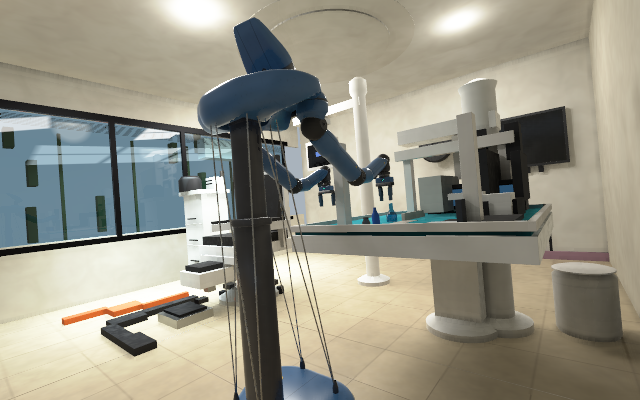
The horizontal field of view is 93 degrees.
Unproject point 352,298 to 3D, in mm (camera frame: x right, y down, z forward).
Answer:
(377, 1141, 3517)

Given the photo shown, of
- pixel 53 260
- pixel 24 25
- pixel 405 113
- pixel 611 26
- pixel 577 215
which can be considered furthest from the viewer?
pixel 405 113

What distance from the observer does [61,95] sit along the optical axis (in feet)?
13.753

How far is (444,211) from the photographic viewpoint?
88.70 inches

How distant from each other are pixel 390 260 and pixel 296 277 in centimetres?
180.3

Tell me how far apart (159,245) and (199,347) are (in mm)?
3031

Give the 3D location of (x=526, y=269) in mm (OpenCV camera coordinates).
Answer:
(2832, 953, 4163)

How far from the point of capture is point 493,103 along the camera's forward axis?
2.434 meters

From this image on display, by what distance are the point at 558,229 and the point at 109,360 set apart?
5.794 m

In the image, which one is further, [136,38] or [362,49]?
[362,49]

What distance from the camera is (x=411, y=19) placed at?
3.531 m

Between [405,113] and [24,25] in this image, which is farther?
[405,113]

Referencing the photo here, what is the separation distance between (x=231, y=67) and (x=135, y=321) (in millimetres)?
3467

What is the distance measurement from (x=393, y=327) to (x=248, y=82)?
2354 millimetres

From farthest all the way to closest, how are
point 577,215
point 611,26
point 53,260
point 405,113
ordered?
point 405,113
point 577,215
point 53,260
point 611,26

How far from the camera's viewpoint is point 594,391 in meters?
1.630

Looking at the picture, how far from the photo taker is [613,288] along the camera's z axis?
2.119 meters

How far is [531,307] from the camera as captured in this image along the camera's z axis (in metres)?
2.836

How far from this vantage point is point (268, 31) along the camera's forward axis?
1.292m

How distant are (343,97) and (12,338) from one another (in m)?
5.763

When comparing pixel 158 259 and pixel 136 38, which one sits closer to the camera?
pixel 136 38

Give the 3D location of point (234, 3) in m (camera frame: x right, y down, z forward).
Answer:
(-0.852, -1.957, 3.025)

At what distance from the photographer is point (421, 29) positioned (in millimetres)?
3769
